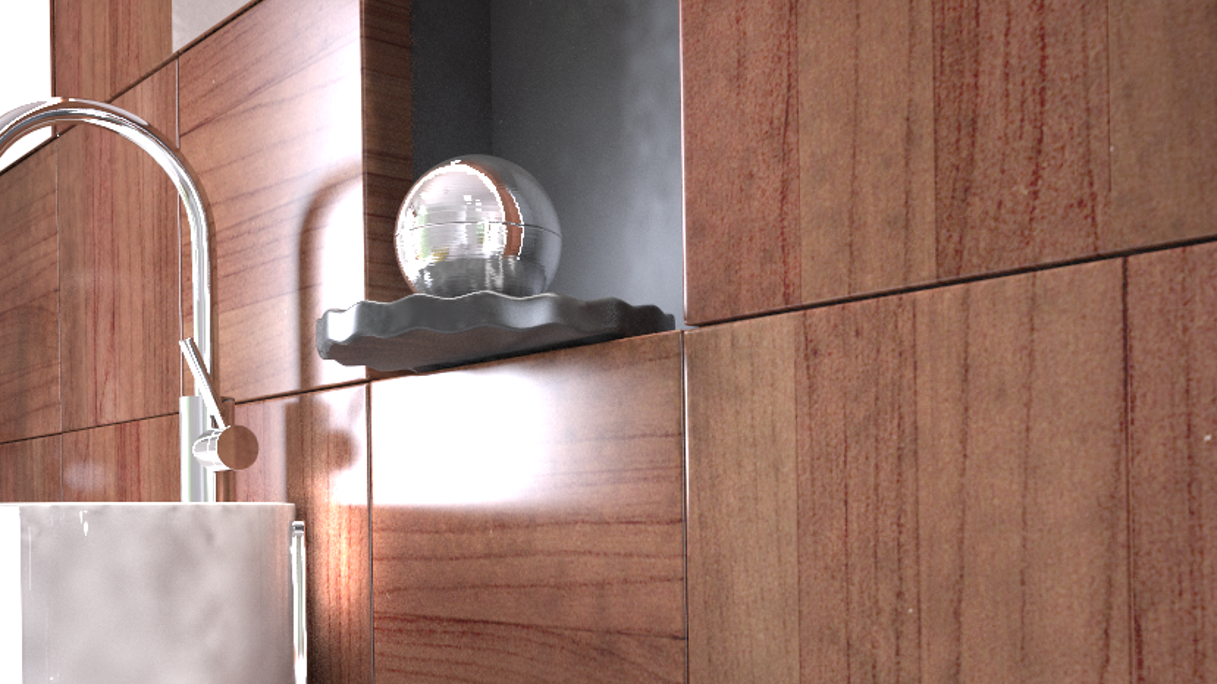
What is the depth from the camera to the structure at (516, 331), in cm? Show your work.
Edge pixels: (315, 336), (674, 324)
True span across the view ≈ 22.4 cm
Apparent span = √((674 − 315)² + (336 − 324)²) = 359 px
Focal length ≈ 1300 px
Depth = focal length × true span / apparent span = 1300 × 22.4 / 359 = 81.1 cm
